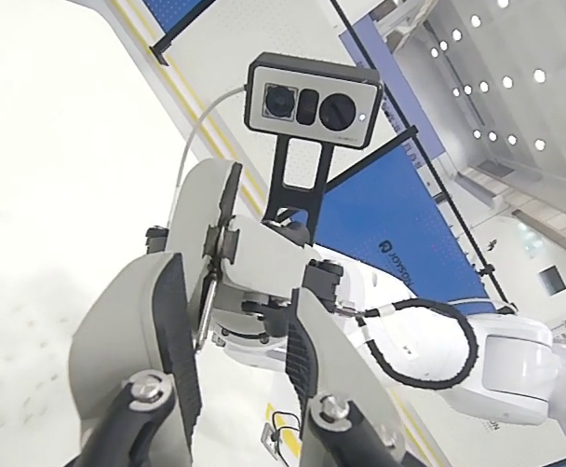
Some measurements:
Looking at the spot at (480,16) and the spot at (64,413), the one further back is the spot at (480,16).
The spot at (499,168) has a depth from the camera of 7297 millimetres.
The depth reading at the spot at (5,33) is 458 millimetres.
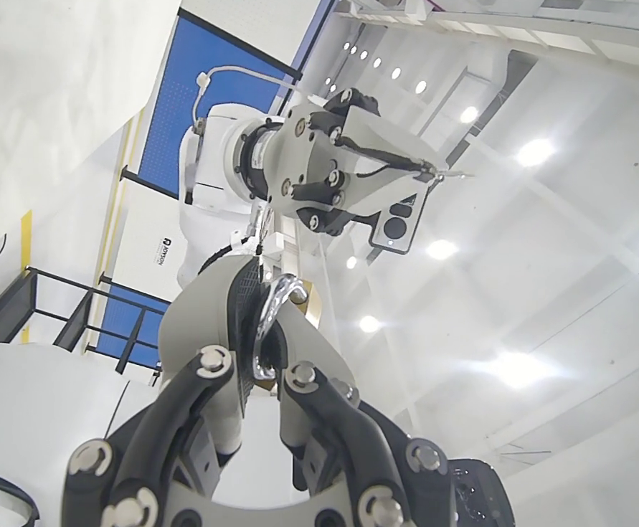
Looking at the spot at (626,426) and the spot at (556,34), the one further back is the spot at (556,34).
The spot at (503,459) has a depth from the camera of 6917 millimetres.
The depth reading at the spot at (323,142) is 212 millimetres.
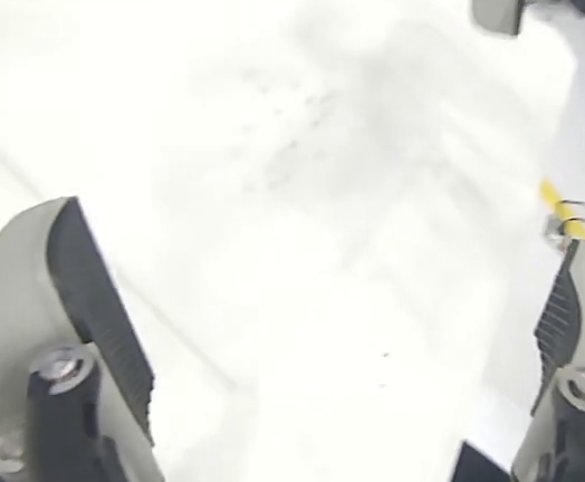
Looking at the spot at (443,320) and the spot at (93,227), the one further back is the spot at (443,320).
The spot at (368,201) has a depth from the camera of 383 millimetres.
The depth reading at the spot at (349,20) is 435 millimetres.
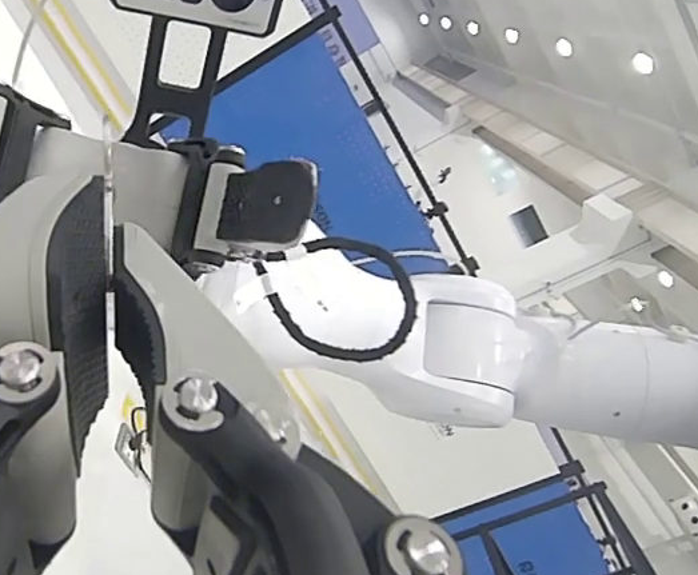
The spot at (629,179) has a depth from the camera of 6708 millimetres.
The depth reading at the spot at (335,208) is 3466 millimetres.
